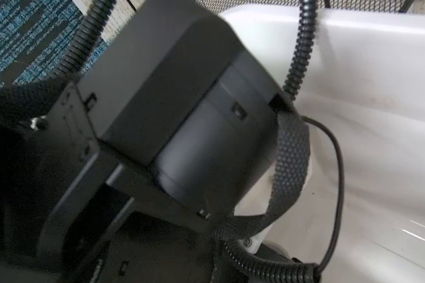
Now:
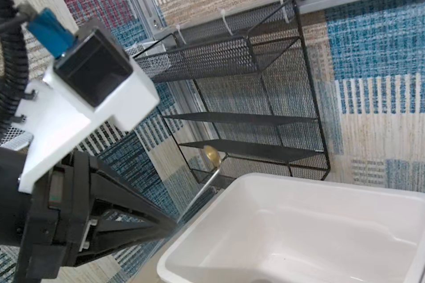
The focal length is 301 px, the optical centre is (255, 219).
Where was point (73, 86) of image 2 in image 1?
moved
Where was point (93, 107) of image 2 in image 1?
moved
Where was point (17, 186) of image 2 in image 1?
moved
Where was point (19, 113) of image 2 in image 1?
moved
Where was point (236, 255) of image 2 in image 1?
hidden
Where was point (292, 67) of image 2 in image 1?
out of view
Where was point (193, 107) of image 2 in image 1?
out of view
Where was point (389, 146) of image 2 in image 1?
out of view
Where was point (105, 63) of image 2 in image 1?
moved
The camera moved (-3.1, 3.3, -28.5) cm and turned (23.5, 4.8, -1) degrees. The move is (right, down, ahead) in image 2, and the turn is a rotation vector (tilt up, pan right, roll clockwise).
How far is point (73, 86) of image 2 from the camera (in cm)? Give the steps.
In image 1: it moved, so can't triangulate
Depth by eye ≈ 15.6 cm
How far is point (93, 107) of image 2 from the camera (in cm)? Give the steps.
In image 1: it moved, so can't triangulate
Depth by eye ≈ 16.4 cm
